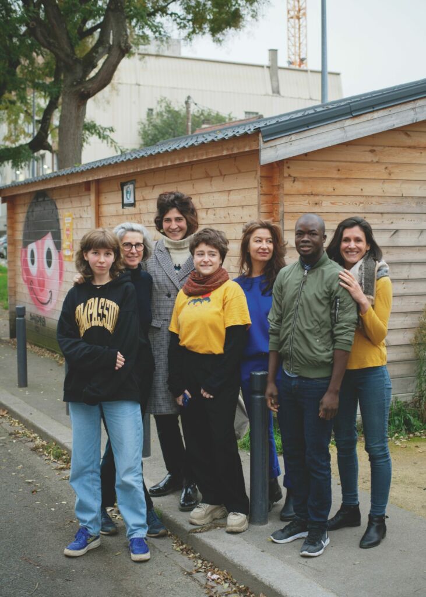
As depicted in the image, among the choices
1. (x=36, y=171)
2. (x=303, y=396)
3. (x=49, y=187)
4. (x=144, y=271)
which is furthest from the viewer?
(x=36, y=171)

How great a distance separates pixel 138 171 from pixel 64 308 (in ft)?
14.8

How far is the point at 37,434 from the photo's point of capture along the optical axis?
716cm

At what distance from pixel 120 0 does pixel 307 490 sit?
631 inches

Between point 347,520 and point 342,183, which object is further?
point 342,183

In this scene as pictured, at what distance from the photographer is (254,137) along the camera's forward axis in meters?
5.95

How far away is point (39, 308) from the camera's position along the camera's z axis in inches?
496

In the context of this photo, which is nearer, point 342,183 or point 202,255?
point 202,255

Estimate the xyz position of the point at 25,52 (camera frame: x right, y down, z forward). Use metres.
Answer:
(-5.20, -6.84, 19.00)

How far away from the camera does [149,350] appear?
446 cm

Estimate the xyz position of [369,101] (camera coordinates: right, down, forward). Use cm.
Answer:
(147, -184, 639)

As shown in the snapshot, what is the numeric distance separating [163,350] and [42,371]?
615 cm

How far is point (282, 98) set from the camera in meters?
53.4

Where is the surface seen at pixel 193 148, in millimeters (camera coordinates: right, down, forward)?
(-200, -1517, 6914)

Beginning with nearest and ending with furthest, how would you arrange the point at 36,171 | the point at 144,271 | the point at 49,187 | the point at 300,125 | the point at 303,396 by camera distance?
the point at 303,396, the point at 144,271, the point at 300,125, the point at 49,187, the point at 36,171

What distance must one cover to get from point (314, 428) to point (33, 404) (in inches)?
198

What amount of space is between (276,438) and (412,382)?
71.1 inches

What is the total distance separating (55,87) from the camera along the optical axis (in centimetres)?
1956

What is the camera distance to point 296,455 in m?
4.15

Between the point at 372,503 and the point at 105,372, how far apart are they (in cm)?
182

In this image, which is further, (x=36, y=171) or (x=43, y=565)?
(x=36, y=171)

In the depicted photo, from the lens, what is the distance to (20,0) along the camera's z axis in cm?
1738

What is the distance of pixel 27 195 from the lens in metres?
13.2
